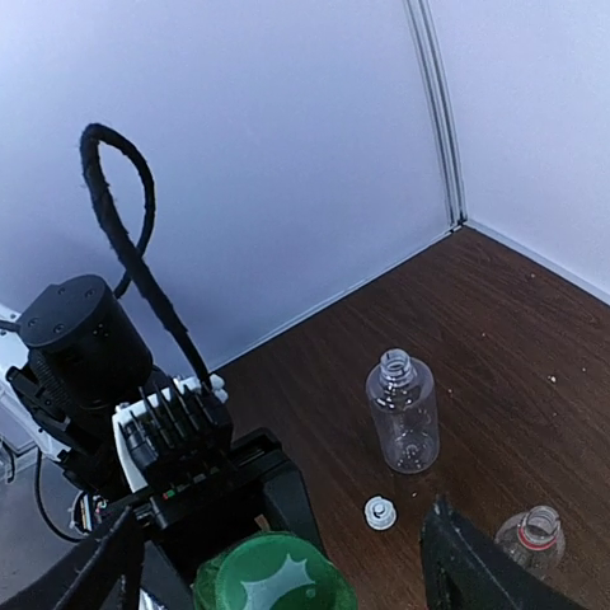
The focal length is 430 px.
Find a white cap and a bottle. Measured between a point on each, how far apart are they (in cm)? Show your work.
White cap: at (380, 514), depth: about 41.7 cm
Bottle: at (400, 390), depth: about 38.4 cm
Difference in the image plane: about 14.5 cm
Depth difference = 41.7 - 38.4 = 3.3 cm
Total distance = sqrt(difference in the image plane^2 + depth difference^2) = sqrt(14.5^2 + 3.3^2) = 14.9 cm
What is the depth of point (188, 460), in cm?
15.1
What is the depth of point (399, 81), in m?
0.659
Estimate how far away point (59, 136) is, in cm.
49.7
